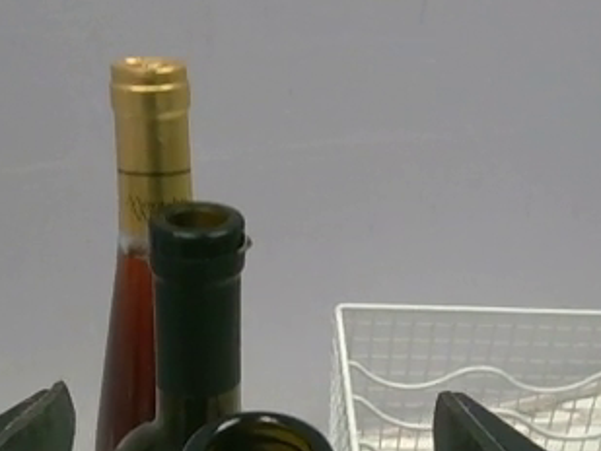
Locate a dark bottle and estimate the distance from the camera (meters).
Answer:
[195,345], 0.233 meters

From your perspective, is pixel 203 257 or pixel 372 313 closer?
pixel 203 257

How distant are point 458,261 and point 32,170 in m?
0.32

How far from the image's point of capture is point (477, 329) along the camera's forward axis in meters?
0.60

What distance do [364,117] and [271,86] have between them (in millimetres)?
70

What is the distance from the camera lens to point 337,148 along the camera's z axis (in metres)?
0.52

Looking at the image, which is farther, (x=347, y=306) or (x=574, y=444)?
(x=574, y=444)

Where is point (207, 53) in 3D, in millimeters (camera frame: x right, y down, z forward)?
(-55, -100, 461)

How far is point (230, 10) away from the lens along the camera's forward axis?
1.499ft

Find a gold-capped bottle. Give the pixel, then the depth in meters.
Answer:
(160, 226), 0.225 meters

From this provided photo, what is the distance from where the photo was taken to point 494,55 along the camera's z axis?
53.5 centimetres

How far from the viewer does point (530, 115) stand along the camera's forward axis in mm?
564

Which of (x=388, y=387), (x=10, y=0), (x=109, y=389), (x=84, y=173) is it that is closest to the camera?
(x=109, y=389)

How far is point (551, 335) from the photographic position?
65.3 centimetres

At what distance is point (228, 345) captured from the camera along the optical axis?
0.784ft

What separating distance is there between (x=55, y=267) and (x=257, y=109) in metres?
0.16

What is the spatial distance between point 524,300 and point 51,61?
0.41 m

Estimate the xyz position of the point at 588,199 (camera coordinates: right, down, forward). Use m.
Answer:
(0.229, -0.020, 0.616)

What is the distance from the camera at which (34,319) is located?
1.581 feet
